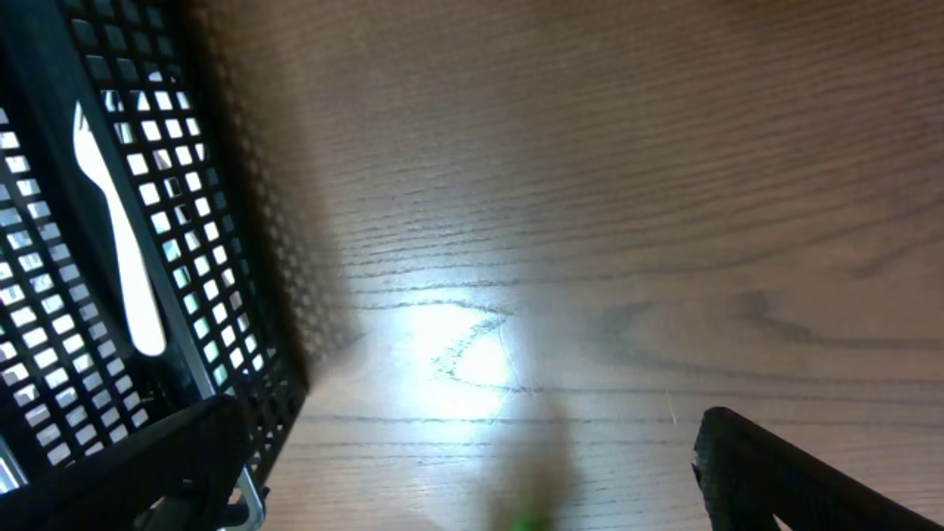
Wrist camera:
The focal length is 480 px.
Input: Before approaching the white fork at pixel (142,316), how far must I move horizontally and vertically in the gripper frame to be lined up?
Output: left by 0.197 m / down by 0.077 m
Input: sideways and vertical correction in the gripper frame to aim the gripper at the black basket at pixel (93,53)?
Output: left by 0.139 m / up by 0.069 m
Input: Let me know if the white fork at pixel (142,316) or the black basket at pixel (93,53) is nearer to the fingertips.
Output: black basket
